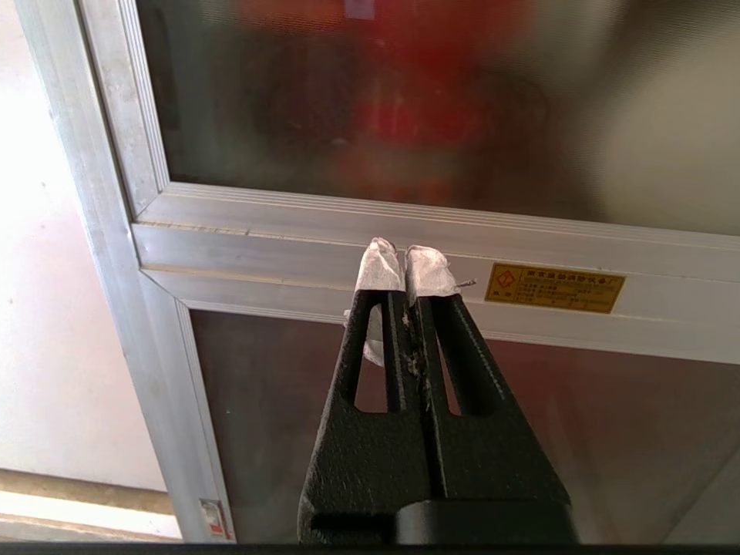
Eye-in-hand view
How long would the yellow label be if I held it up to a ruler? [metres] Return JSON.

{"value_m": 0.092}

